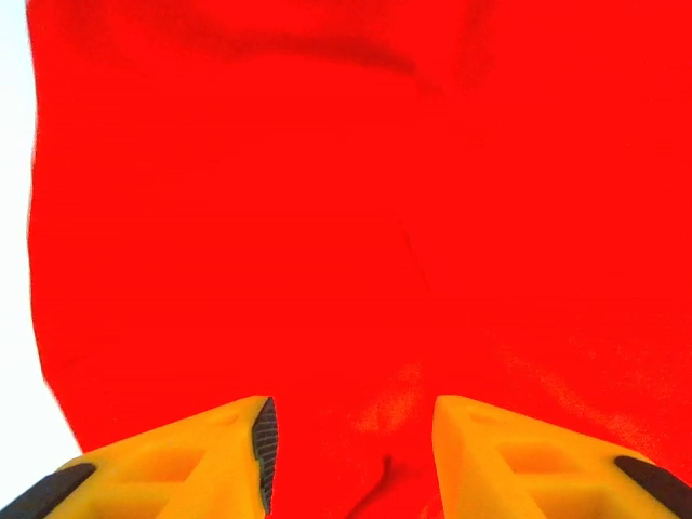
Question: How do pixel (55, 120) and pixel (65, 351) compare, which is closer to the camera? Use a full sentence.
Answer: Checking pixel (55, 120) against pixel (65, 351), the one with less depth is pixel (55, 120).

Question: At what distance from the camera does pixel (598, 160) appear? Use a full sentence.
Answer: Seen from the camera, pixel (598, 160) lies at a depth of 18.8 centimetres.

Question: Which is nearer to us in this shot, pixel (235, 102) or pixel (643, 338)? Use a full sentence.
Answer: Of pixel (235, 102) and pixel (643, 338), the shallower in depth is pixel (235, 102).

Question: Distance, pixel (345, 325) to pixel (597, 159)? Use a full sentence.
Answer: The straight-line distance between pixel (345, 325) and pixel (597, 159) is 13.4 centimetres.

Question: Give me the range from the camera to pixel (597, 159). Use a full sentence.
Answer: The distance from the camera to pixel (597, 159) is 18.8 centimetres.

